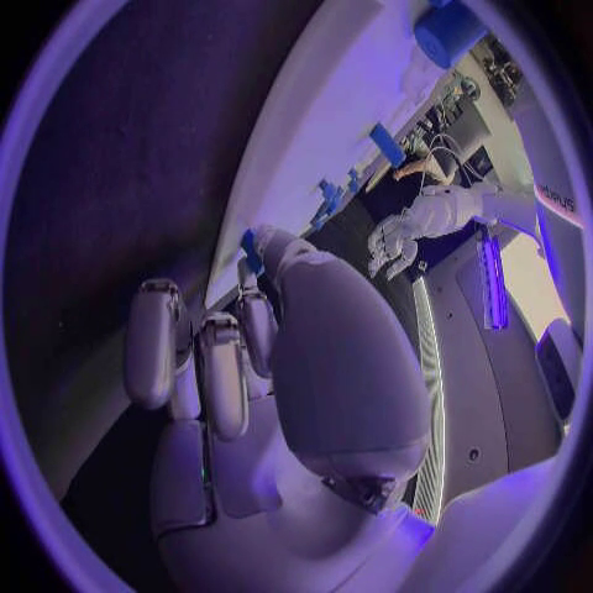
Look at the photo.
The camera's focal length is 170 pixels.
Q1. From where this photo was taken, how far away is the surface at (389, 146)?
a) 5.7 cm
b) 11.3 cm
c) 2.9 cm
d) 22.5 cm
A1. b

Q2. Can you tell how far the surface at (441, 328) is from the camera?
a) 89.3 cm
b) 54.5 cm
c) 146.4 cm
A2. c

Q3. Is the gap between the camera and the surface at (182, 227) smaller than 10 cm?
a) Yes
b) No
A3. a

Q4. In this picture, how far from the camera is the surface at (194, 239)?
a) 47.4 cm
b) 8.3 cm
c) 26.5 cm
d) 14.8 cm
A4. b

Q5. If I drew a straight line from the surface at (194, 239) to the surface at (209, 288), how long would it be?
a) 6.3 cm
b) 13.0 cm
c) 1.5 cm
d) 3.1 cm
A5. a

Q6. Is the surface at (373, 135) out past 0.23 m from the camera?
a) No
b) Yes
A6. a

